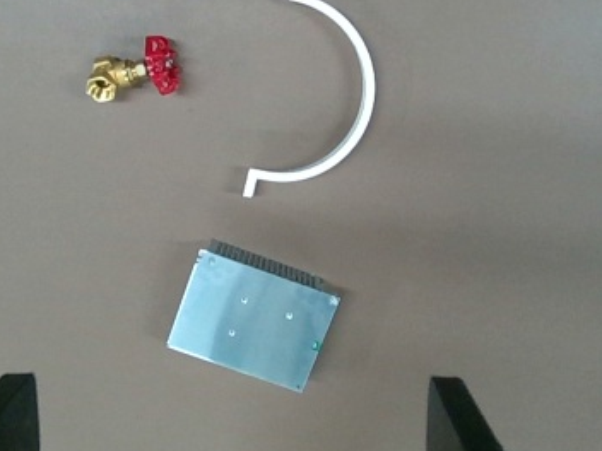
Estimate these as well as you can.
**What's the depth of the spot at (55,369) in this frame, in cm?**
Around 64.8 cm.

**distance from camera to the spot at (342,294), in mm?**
Around 631 mm.

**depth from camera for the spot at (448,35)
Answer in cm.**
Around 56.6 cm.

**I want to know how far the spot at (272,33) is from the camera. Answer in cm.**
Around 56.4 cm.

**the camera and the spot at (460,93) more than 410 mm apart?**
Yes.

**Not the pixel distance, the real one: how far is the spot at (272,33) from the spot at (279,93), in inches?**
Around 2.1 in.

